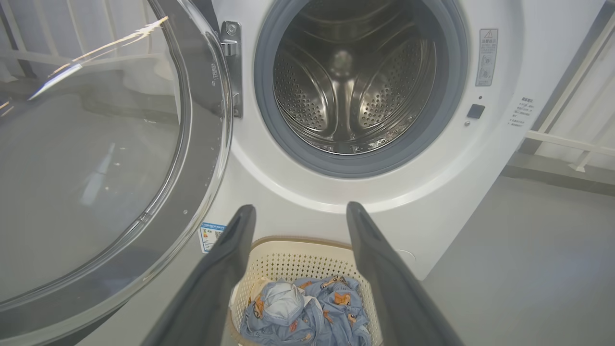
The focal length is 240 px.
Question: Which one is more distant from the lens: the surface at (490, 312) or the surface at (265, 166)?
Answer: surface at (490, 312)

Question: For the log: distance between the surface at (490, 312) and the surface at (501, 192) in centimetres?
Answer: 71.6

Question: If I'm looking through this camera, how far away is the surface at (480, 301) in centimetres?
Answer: 58.7

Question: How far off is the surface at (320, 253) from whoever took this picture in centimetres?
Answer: 53.1

